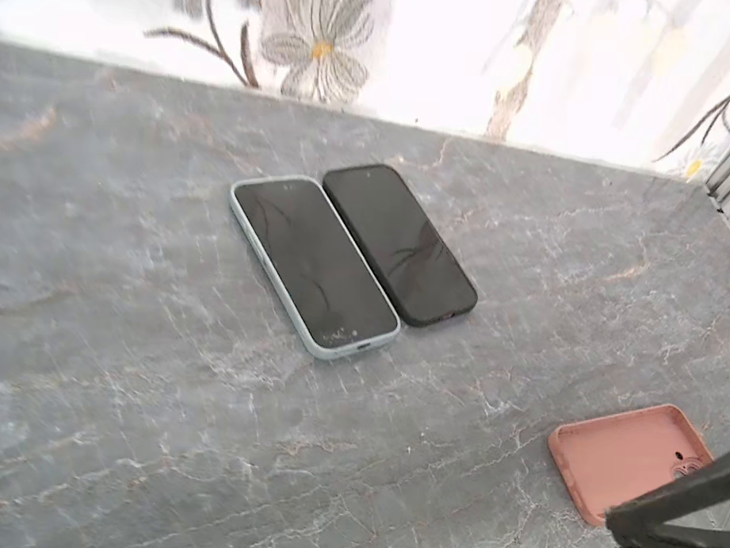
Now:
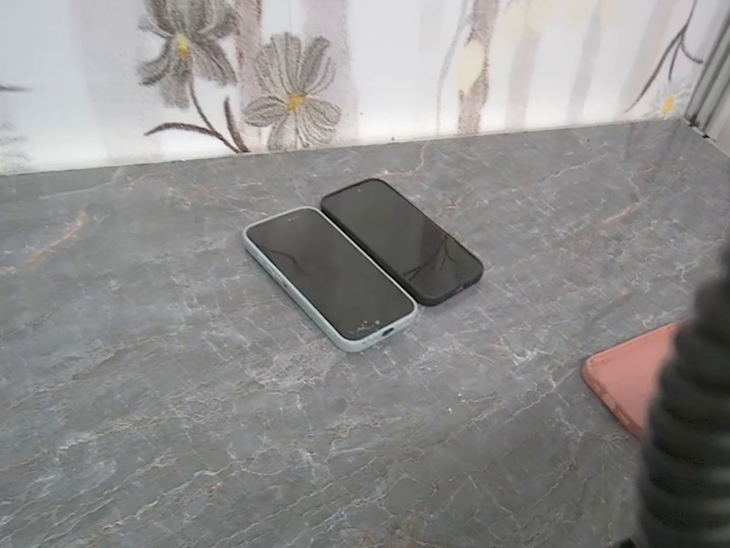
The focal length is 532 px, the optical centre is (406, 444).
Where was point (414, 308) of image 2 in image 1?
[396, 326]
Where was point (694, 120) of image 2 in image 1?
[714, 191]
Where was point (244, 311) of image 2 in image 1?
[213, 280]
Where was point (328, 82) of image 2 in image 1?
[362, 40]
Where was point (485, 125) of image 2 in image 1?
[513, 137]
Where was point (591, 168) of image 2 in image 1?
[607, 216]
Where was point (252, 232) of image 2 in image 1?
[242, 190]
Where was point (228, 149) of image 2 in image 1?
[236, 79]
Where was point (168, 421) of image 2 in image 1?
[100, 391]
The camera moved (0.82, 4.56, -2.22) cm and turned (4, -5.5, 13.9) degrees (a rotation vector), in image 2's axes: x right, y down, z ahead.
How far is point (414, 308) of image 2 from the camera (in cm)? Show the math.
In image 1: (396, 326)
Lens distortion: small, but non-square pixels can throw off triangulation
Estimated depth ≈ 41.3 cm
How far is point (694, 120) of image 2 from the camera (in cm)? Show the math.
In image 1: (714, 191)
Lens distortion: small, but non-square pixels can throw off triangulation
Estimated depth ≈ 77.6 cm
